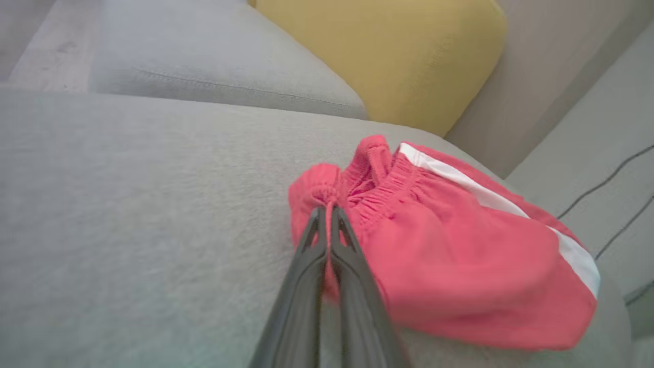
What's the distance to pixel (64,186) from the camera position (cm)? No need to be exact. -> 14
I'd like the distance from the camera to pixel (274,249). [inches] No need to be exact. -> 6
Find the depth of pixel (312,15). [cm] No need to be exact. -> 76
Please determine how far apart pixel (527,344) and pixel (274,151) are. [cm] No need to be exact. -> 25
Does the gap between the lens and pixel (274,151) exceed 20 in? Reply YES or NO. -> NO
